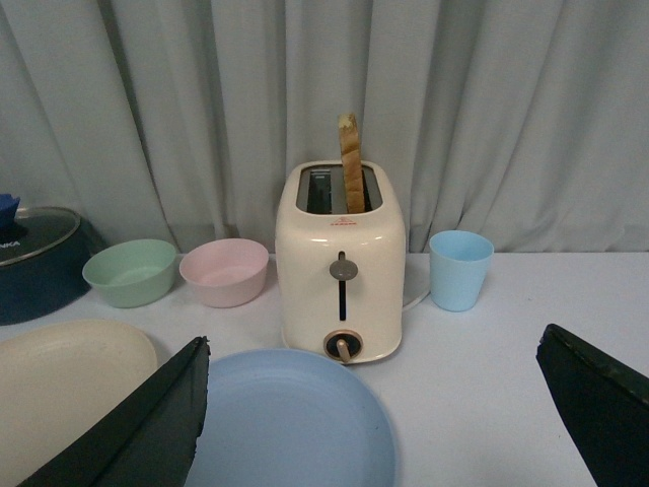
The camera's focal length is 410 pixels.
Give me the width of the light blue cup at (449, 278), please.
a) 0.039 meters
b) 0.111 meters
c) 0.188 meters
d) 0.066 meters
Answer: d
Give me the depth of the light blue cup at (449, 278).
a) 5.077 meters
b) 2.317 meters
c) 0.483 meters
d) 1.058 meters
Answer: c
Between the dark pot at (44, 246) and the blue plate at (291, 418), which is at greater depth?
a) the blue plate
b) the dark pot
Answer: b
